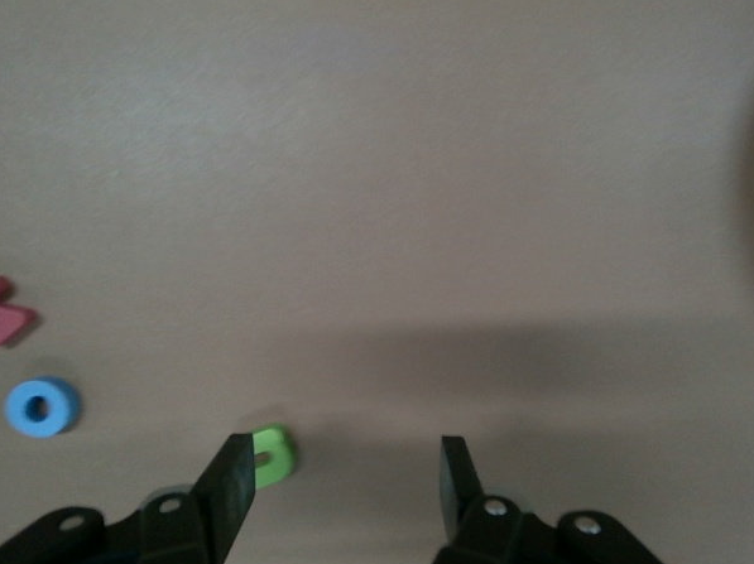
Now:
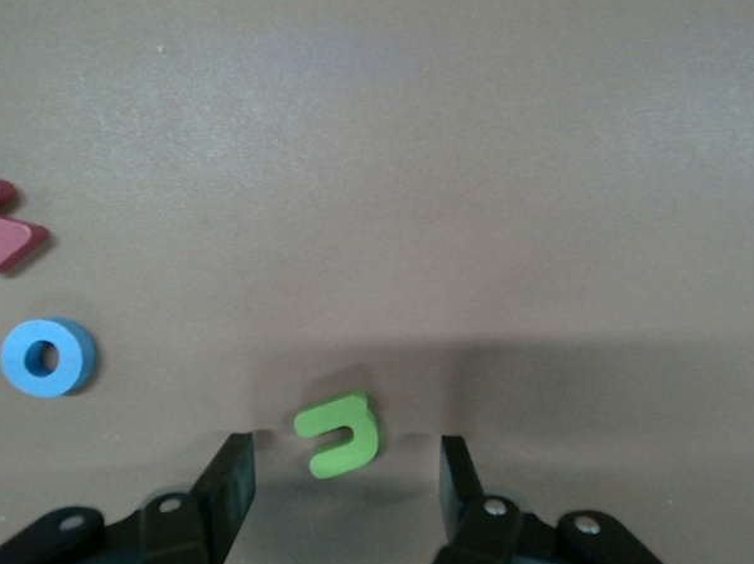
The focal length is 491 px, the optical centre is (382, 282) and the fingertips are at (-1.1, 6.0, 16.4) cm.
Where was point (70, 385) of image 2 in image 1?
[60, 426]
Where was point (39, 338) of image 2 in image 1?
[33, 394]
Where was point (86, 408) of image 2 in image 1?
[75, 441]
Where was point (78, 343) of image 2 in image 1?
[65, 396]
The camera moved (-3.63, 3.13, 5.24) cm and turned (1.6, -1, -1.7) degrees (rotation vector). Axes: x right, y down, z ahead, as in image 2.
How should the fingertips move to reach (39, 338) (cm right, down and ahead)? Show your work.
In image 1: (33, 394)
Lens distortion: small
With the camera's turn undone = (33, 394) rotated by (-1.6, 1, 1.7) degrees = (40, 397)
Shift in y = 397 - 338 = 59 px
Pixels from centre = 397 - 282 = 115 px
Depth = (focal length * move down - pixels from centre * move ahead) / shift = (491 * 3.13 - 115 * 5.24) / 59 = (1536.83 - 602.6) / 59 = 934.23 / 59 = 15.8 cm
Right of the camera = (x - centre x) * depth / focal length = (39 - 382) * 15.8 / 491 = -11.0 cm
Down from the camera = (y - centre y) * depth / focal length = (338 - 282) * 15.8 / 491 = 1.8 cm
Offset = (right, down, depth) - fingertips = (-11.0, 1.8, 15.8) - (-1.1, 6.0, 16.4) = (-9.9, -4.2, -0.6) cm
If I closed now, would that point be between the fingertips? no
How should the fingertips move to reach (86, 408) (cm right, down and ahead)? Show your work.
In image 1: (75, 441)
Lens distortion: small, but the parallax is too slight for a reliable depth
Depth by eye: about 16.0 cm
Right of the camera: about -9.8 cm
Down from the camera: about 4.2 cm
Offset = (right, down, depth) - fingertips = (-9.8, 4.2, 16.0) - (-1.1, 6.0, 16.4) = (-8.7, -1.8, -0.4) cm
If I closed now, would that point be between the fingertips? no
